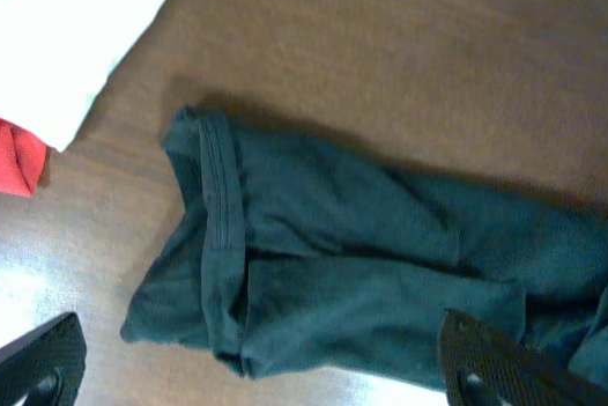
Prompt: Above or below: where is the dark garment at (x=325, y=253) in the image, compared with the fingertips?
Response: above

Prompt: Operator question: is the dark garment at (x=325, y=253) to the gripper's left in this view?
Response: no

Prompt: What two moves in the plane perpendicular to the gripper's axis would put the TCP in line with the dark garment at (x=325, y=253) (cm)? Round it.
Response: right: 5cm / down: 8cm

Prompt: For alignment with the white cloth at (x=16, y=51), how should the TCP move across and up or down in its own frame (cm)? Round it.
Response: left: 14cm / up: 5cm

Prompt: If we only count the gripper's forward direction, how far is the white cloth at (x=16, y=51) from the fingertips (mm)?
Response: 160mm

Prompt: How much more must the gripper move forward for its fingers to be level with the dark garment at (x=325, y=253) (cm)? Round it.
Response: 16cm

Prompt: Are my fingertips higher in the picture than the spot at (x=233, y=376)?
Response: yes

